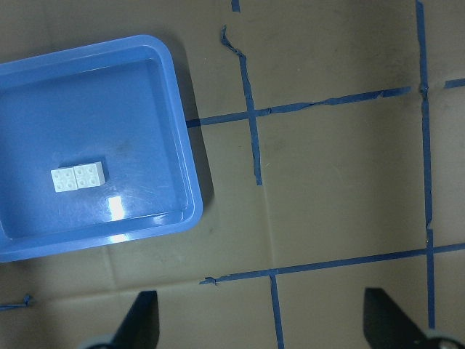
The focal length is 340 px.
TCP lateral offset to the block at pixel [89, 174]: left by 215 mm
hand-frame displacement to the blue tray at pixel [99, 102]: left by 202 mm / up by 123 mm / forward by 327 mm
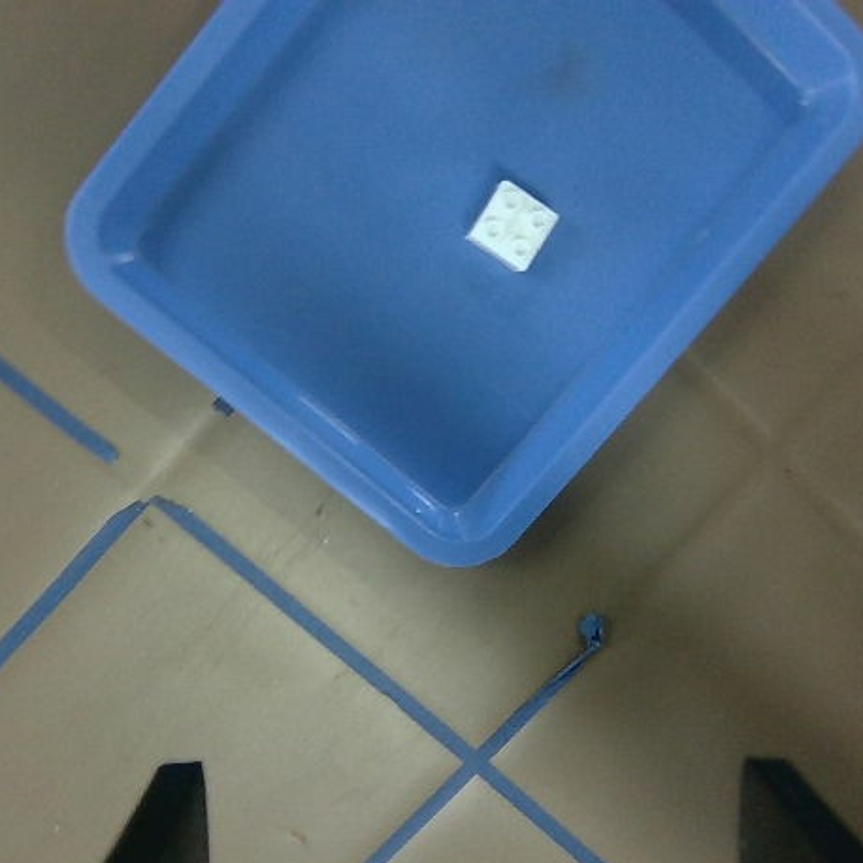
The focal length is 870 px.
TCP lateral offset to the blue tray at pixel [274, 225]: left by 83 mm
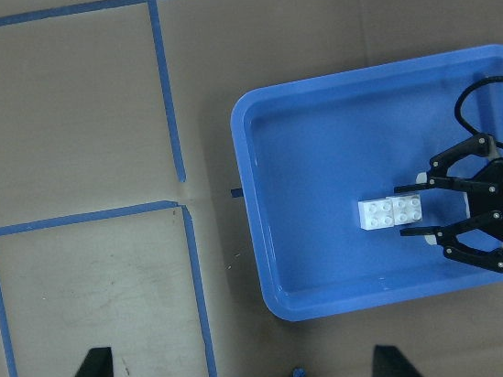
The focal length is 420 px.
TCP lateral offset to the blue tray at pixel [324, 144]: right by 119 mm
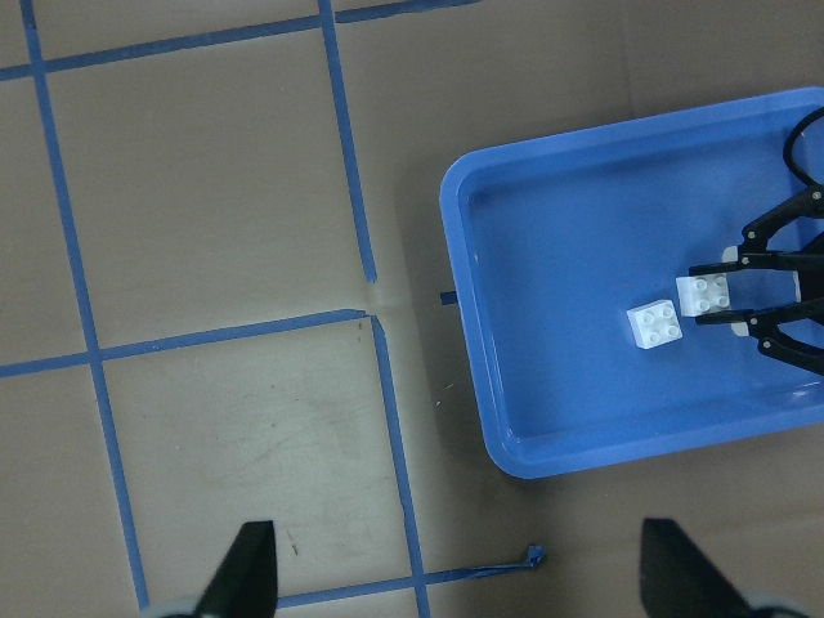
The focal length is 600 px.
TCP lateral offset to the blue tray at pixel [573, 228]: right by 118 mm
